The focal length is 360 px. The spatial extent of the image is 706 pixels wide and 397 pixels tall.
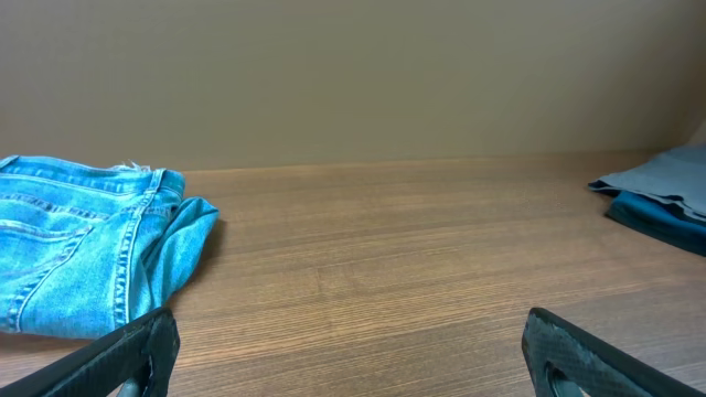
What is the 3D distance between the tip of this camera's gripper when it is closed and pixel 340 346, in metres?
0.23

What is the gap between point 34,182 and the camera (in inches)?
14.65

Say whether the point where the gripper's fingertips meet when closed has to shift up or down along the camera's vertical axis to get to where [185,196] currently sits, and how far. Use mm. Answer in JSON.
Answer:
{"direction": "up", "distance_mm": 38}

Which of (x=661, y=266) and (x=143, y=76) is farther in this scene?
(x=143, y=76)

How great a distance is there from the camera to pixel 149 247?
32.9 centimetres

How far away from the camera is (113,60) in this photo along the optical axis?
480mm

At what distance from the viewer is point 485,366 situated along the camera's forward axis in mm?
293

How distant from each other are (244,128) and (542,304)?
47.6 cm

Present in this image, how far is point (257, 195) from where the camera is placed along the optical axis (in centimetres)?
52.1

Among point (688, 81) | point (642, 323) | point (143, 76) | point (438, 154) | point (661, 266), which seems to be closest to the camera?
point (642, 323)

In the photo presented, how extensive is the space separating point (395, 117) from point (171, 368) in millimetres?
581

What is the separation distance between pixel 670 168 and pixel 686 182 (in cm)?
7.1

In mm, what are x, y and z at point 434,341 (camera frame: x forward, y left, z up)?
(312, -70, -124)

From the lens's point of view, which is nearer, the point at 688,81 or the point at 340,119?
the point at 340,119

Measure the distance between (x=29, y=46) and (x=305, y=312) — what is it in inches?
19.24

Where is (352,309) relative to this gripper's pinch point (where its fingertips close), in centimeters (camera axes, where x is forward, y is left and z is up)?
(24.4, 0.1, -7.0)

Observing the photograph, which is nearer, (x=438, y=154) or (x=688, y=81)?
(x=438, y=154)

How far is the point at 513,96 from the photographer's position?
666mm

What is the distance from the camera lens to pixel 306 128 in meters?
0.60

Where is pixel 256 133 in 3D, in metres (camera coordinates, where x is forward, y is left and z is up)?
(0.581, 0.158, 0.107)

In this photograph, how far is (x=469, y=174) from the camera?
0.64 m

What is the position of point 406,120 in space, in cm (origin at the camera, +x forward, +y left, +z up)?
(63.7, -9.3, 14.1)

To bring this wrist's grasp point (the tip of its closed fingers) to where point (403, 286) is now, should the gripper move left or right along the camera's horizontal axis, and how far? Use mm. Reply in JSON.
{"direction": "right", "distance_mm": 52}

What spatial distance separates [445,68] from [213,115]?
0.39 meters

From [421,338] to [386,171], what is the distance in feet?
1.17

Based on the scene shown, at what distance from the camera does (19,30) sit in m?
0.44

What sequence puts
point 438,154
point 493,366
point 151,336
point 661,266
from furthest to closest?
point 438,154
point 661,266
point 493,366
point 151,336
